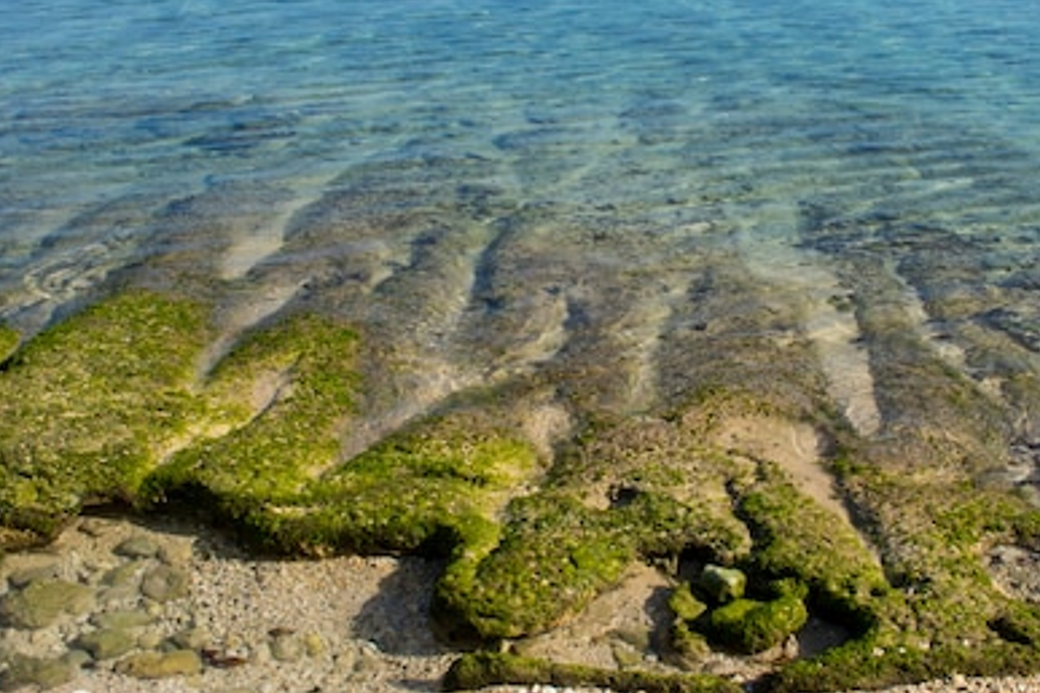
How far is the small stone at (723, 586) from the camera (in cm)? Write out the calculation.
Endpoints: (694, 583), (746, 583)
True size ≈ 30.0 cm
Apparent size = 746 − 694 = 52 px
Focal length ≈ 1250 px
Distance = focal length × true size / apparent size = 1250 × 30.0 / 52 = 721.2 cm
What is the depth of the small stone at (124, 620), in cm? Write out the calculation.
Endpoints: (94, 618), (155, 618)
True size ≈ 34.6 cm
Apparent size = 155 − 94 = 61 px
Distance = focal length × true size / apparent size = 1250 × 34.6 / 61 = 709.0 cm
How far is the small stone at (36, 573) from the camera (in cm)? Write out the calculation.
Endpoints: (8, 580), (58, 568)
True size ≈ 31.3 cm
Apparent size = √((58 − 8)² + (580 − 568)²) = 51 px
Distance = focal length × true size / apparent size = 1250 × 31.3 / 51 = 767.2 cm
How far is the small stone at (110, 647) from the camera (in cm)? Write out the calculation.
Endpoints: (74, 645), (138, 639)
True size ≈ 35.3 cm
Apparent size = √((138 − 74)² + (645 − 639)²) = 64 px
Distance = focal length × true size / apparent size = 1250 × 35.3 / 64 = 689.5 cm
